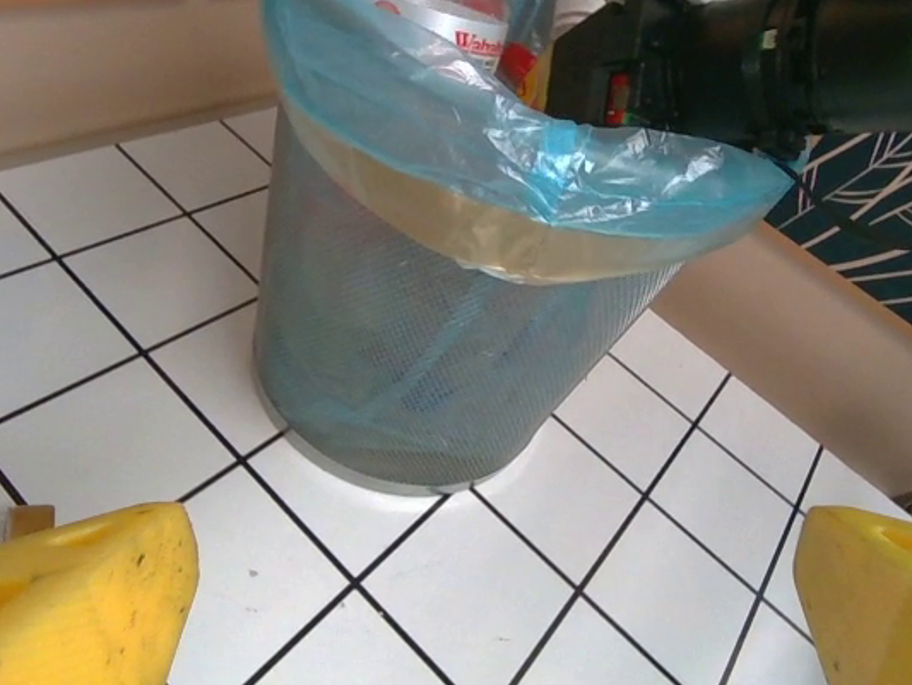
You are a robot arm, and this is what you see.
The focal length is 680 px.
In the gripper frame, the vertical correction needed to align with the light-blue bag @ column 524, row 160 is 0.013 m up.
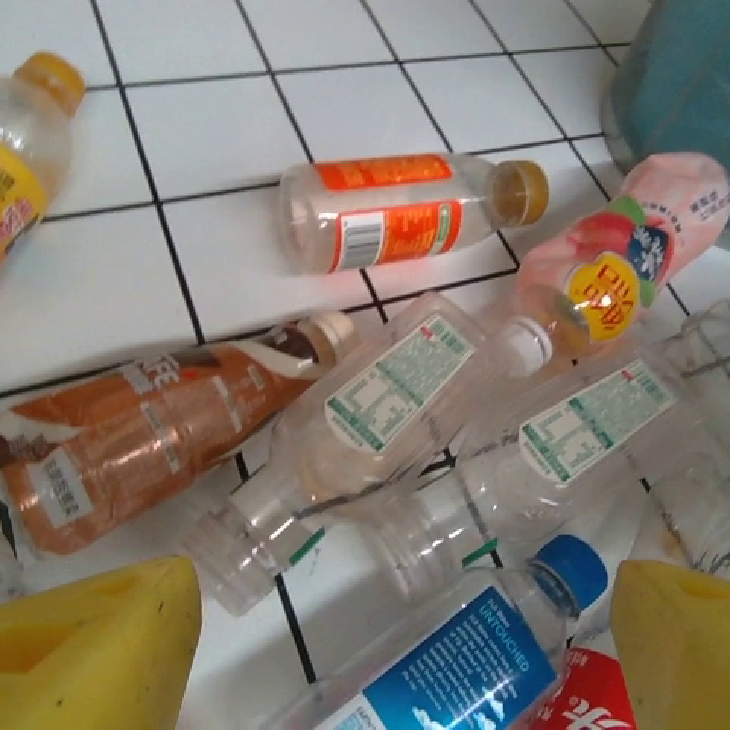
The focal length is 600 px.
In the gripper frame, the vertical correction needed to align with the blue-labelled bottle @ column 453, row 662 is 0.117 m down.
